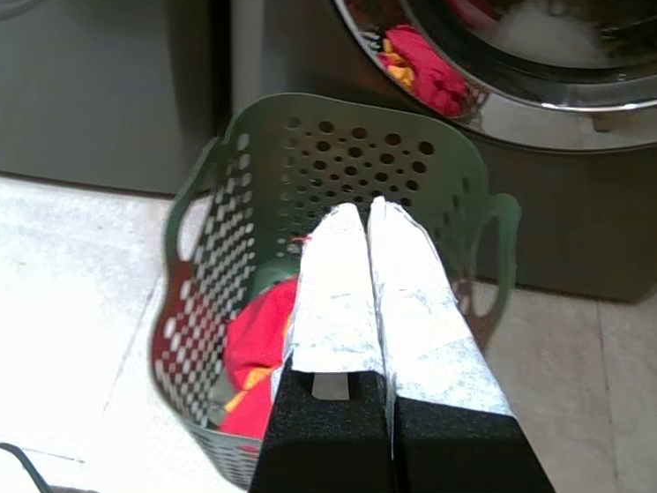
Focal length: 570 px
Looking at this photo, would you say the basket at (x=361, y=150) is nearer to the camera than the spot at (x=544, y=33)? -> Nope
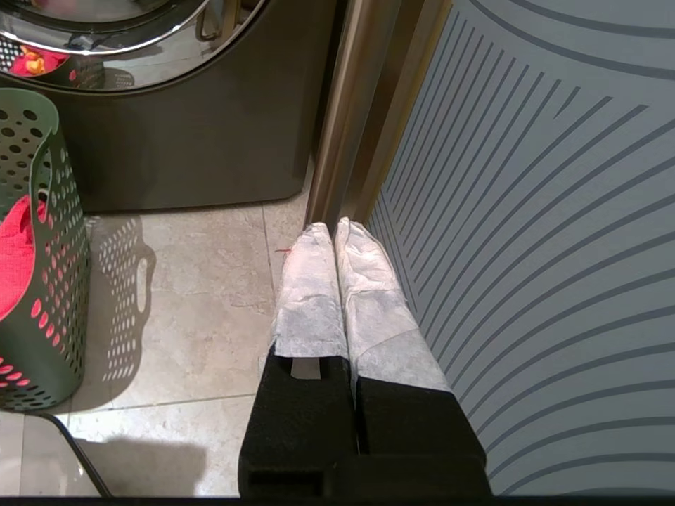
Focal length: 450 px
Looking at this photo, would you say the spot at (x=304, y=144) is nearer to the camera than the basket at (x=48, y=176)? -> Nope
